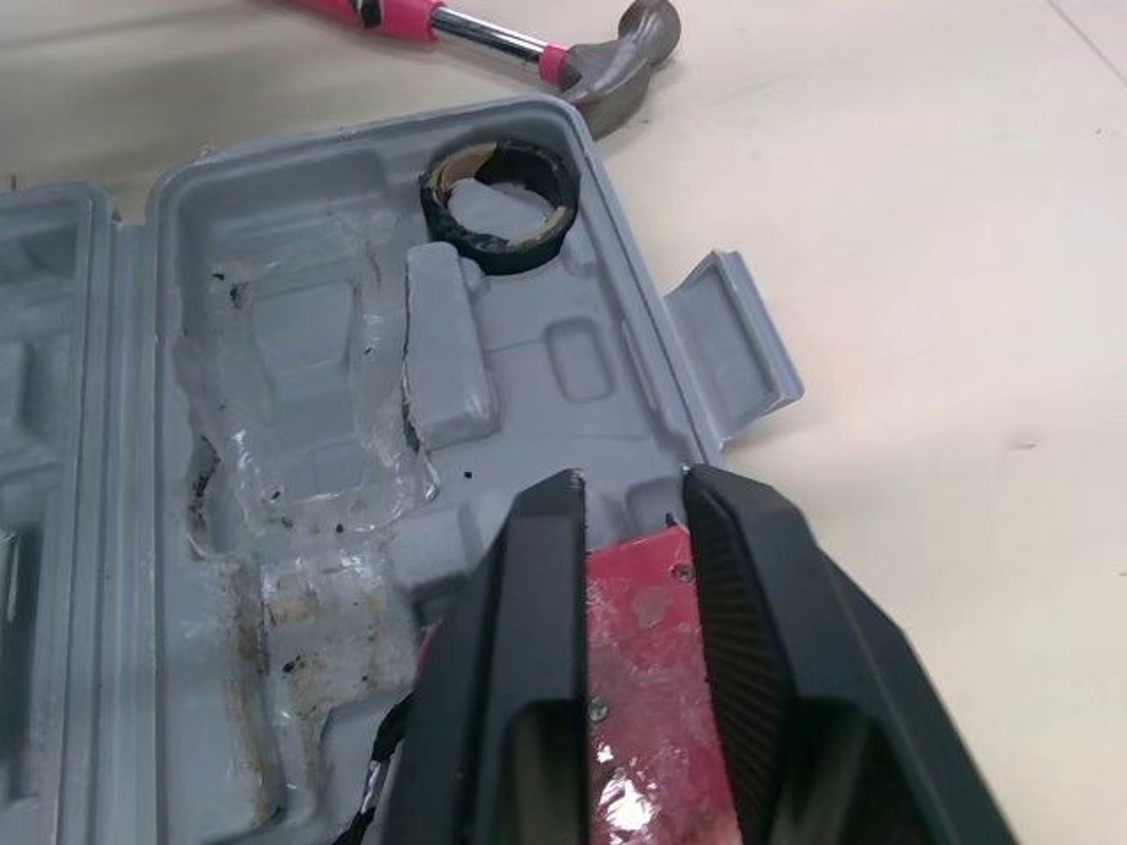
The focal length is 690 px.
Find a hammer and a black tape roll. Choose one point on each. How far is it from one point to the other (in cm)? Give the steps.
Hammer: at (606, 80), depth ~ 21.6 cm
Black tape roll: at (499, 199), depth ~ 19.9 cm
Offset across the image ~ 5.4 cm
Depth offset = 21.6 - 19.9 = 1.7 cm
Total distance = sqrt(offset across the image**2 + depth offset**2) = sqrt(5.4**2 + 1.7**2) = 5.7 cm
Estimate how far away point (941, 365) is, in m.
0.183
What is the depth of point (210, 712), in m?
0.136
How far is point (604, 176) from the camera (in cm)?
19.0
